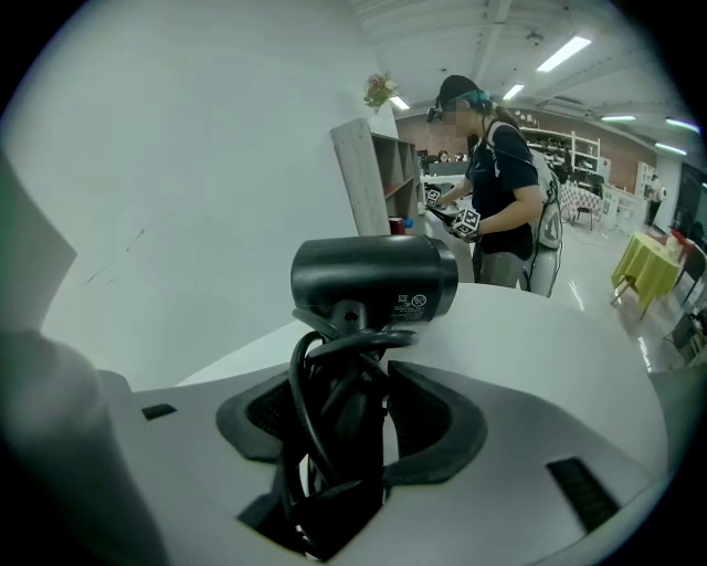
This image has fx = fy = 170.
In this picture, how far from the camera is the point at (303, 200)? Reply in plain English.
It's roughly 0.406 meters from the lens.
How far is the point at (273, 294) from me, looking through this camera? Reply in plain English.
Looks like 0.362 meters.
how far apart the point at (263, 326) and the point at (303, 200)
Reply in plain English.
Roughly 0.328 meters.
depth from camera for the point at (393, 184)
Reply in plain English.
The depth is 0.746 meters.
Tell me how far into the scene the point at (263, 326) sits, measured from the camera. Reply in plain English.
Depth: 0.343 meters.
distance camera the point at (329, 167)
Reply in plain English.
The depth is 0.473 meters.
